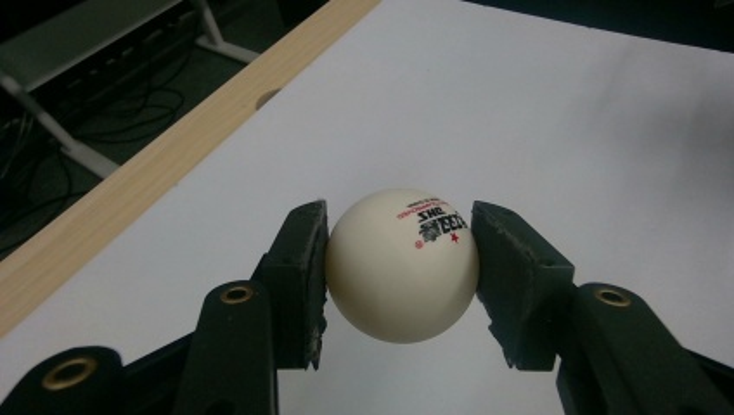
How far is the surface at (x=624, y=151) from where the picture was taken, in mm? 318 millimetres.
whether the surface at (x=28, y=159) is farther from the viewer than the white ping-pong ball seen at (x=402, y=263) Yes.
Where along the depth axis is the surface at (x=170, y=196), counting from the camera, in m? 0.33 metres.
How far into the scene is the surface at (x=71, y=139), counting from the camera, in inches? 54 inches.
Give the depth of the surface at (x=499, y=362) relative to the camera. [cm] 23 centimetres.
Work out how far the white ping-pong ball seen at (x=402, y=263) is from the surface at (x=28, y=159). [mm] 1840 millimetres.
